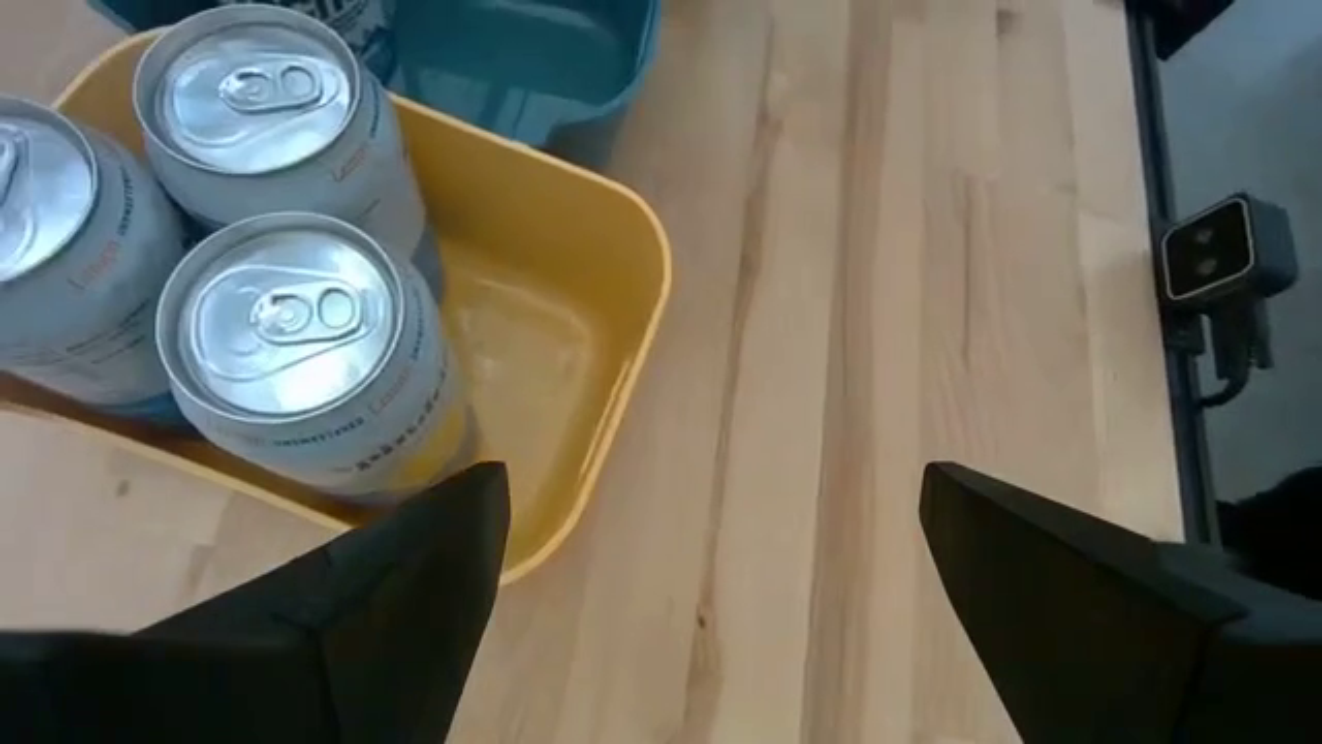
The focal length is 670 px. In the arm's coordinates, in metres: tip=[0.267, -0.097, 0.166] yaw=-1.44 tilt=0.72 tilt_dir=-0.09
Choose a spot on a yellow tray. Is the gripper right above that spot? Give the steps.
Yellow tray: at (552, 236)
Spot straight below the gripper: (613, 573)
Offset right in the image ~ -0.032 m
Offset up in the image ~ 0.125 m
Image right, in the arm's axes = (cos(yaw), sin(yaw)) = (cos(-1.44), sin(-1.44)) = (0.130, -0.991)
Image up, in the arm's axes = (-sin(yaw), cos(yaw)) = (0.991, 0.130)
Move = offset right * image right + offset up * image up = -0.032 * (0.130, -0.991) + 0.125 * (0.991, 0.130) = (0.120, 0.048) m
Target = tip + move = (0.267, -0.097) + (0.120, 0.048) = (0.387, -0.049) m
Length of the move = sqrt(0.120**2 + 0.048**2) = 0.129 m
Lined up (within 0.02 m)? 0.129 >= 0.02, so no
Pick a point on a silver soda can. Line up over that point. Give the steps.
Silver soda can: at (269, 120)
Spot straight below the gripper: (613, 573)
Offset right in the image ~ -0.107 m
Offset up in the image ~ 0.105 m
Image right, in the arm's axes = (cos(yaw), sin(yaw)) = (cos(-1.44), sin(-1.44)) = (0.130, -0.991)
Image up, in the arm's axes = (-sin(yaw), cos(yaw)) = (0.991, 0.130)
Move = offset right * image right + offset up * image up = -0.107 * (0.130, -0.991) + 0.105 * (0.991, 0.130) = (0.090, 0.120) m
Target = tip + move = (0.267, -0.097) + (0.090, 0.120) = (0.357, 0.023) m
Length of the move = sqrt(0.090**2 + 0.120**2) = 0.150 m
Lined up before the move (within 0.02 m)? 0.150 >= 0.02, so no
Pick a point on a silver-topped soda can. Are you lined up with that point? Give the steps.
Silver-topped soda can: at (304, 350)
Spot straight below the gripper: (613, 573)
Offset right in the image ~ -0.087 m
Offset up in the image ~ 0.041 m
Image right, in the arm's axes = (cos(yaw), sin(yaw)) = (cos(-1.44), sin(-1.44)) = (0.130, -0.991)
Image up, in the arm's axes = (-sin(yaw), cos(yaw)) = (0.991, 0.130)
Move = offset right * image right + offset up * image up = -0.087 * (0.130, -0.991) + 0.041 * (0.991, 0.130) = (0.029, 0.092) m
Target = tip + move = (0.267, -0.097) + (0.029, 0.092) = (0.296, -0.005) m
Length of the move = sqrt(0.029**2 + 0.092**2) = 0.096 m
Lined up (within 0.02 m)? 0.096 >= 0.02, so no
